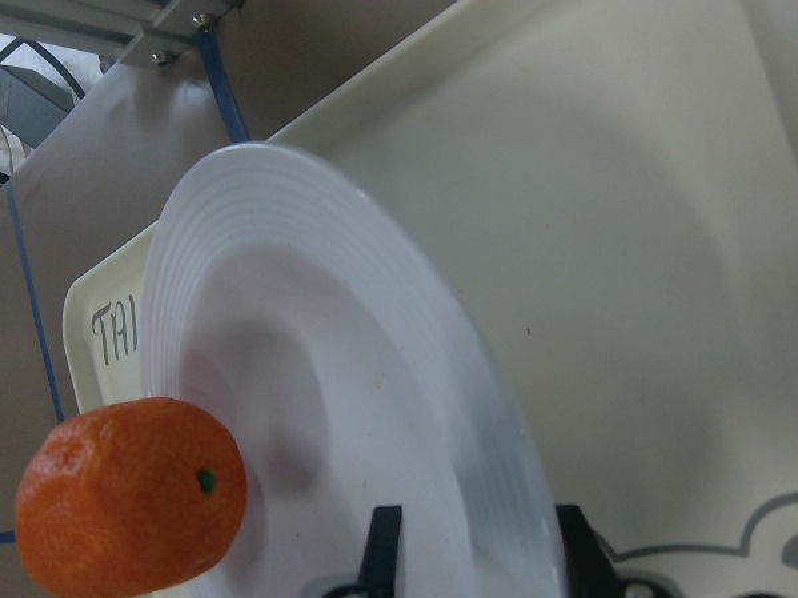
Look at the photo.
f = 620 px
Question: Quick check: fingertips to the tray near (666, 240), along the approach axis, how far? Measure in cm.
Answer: 1.4

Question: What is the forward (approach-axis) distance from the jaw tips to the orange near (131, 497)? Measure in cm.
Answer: 4.6

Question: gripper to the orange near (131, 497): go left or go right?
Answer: left

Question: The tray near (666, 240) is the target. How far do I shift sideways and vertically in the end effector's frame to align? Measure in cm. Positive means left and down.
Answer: -5.2, -7.8

